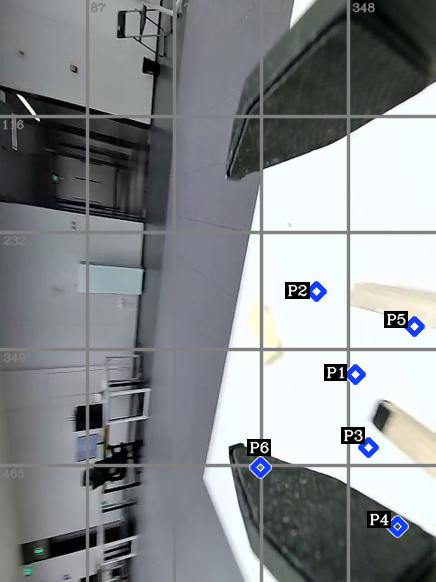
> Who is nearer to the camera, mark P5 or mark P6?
mark P6
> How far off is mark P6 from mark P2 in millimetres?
288
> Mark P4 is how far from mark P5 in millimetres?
210
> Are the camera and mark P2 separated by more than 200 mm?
Yep.
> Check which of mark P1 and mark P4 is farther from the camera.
mark P1
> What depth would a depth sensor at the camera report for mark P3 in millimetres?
270
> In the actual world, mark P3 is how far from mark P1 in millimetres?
69
